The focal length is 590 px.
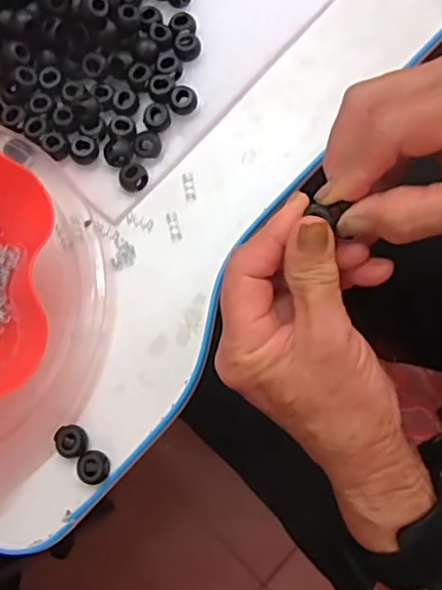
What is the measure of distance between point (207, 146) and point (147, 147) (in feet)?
0.123

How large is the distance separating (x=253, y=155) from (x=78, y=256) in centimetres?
12.6

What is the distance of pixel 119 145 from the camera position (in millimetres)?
360

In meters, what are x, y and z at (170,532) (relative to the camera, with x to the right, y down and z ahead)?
(-0.080, 0.374, 0.948)

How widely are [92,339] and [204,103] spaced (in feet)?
0.539

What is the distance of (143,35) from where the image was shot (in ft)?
1.235

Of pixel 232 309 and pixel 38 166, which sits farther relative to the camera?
pixel 38 166

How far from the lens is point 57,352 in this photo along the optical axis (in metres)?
0.352

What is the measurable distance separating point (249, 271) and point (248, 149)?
0.419 feet

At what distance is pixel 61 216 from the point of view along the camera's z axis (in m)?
0.363

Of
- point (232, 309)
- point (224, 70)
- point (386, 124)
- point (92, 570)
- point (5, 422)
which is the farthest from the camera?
point (92, 570)

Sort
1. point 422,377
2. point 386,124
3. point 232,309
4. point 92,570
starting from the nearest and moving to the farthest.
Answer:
point 386,124, point 232,309, point 422,377, point 92,570

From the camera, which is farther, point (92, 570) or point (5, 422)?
point (92, 570)

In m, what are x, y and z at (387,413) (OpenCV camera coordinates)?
(0.074, 0.052, 0.268)

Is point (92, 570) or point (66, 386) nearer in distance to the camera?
point (66, 386)

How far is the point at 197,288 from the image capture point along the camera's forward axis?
356mm

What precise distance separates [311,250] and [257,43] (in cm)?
18.7

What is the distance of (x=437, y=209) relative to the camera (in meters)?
0.248

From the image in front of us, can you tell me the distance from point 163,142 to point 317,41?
12.2 cm

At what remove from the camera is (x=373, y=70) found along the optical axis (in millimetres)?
378

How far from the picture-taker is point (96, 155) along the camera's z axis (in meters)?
0.363

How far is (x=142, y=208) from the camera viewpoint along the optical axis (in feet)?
1.192

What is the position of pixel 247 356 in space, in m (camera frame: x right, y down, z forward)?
(0.012, 0.027, 0.266)
